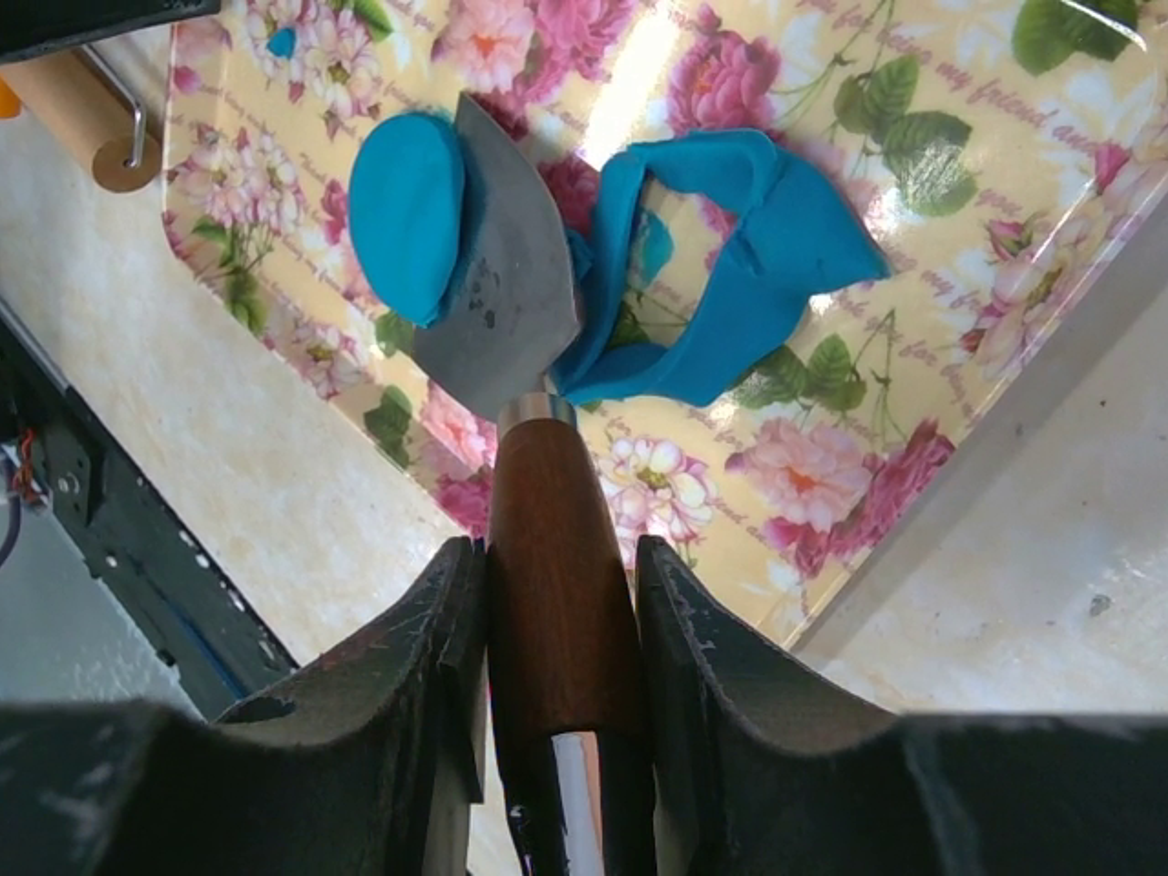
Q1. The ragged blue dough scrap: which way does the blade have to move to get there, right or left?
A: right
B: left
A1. A

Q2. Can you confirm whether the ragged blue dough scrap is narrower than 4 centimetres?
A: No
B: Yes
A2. A

